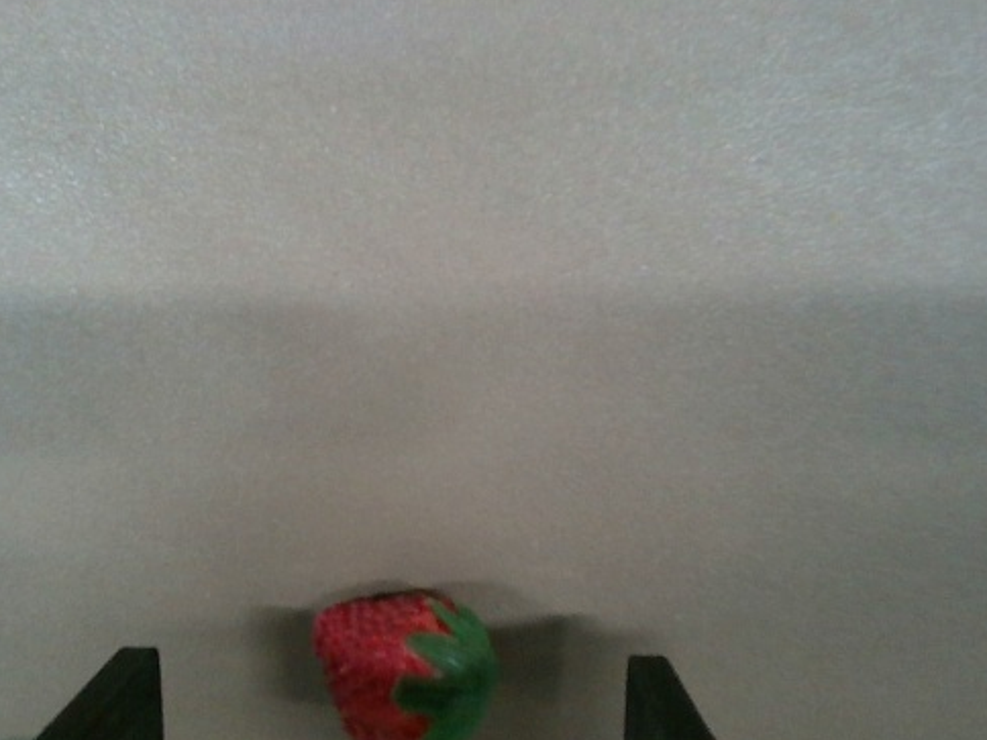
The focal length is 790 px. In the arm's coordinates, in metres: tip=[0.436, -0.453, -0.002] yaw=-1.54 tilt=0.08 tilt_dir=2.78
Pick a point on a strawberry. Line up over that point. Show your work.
Strawberry: at (408, 661)
Where the gripper would land: (395, 698)
Gap right in the picture ≈ 0.003 m
Gap up in the picture ≈ 0.014 m
Picture right, in the arm's axes = (cos(yaw), sin(yaw)) = (cos(-1.54), sin(-1.54)) = (0.031, -1.000)
Picture up, in the arm's axes = (-sin(yaw), cos(yaw)) = (1.000, 0.031)
Move = gap right × picture right + gap up × picture up = 0.003 × (0.031, -1.000) + 0.014 × (1.000, 0.031) = (0.014, -0.003) m
Goal = tip + move = (0.436, -0.453) + (0.014, -0.003) = (0.450, -0.456) m
Distance to move = √(0.014² + (-0.003)²) = 0.014 m
Lined up already (within 0.02 m)? 0.014 < 0.02, so yes
